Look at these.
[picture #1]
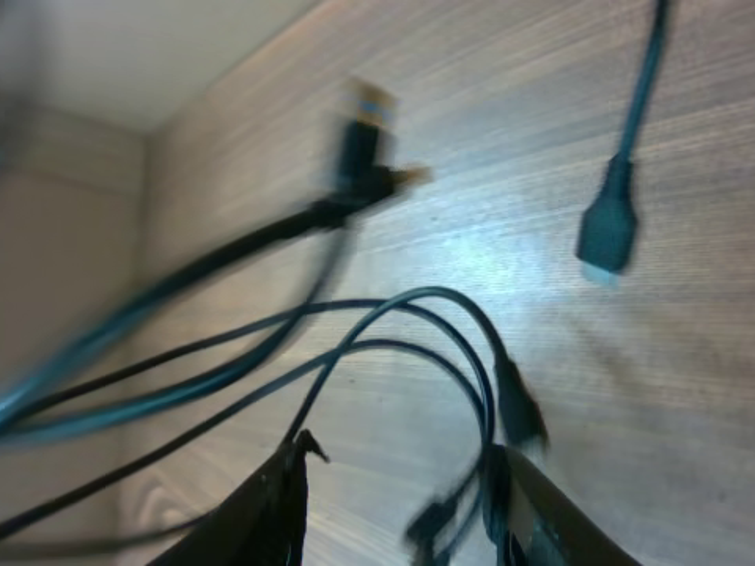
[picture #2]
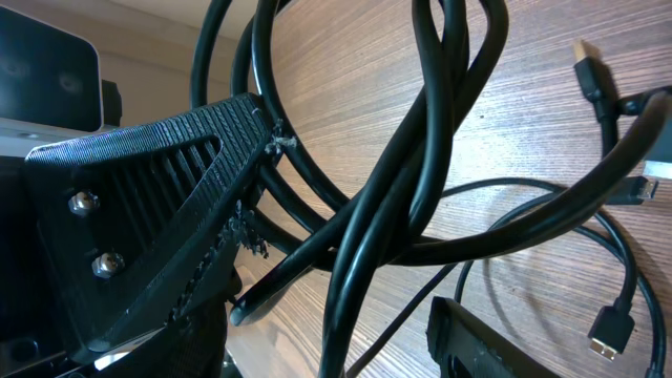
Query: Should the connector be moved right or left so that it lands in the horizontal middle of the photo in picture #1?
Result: Left
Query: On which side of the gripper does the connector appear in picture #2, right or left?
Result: Right
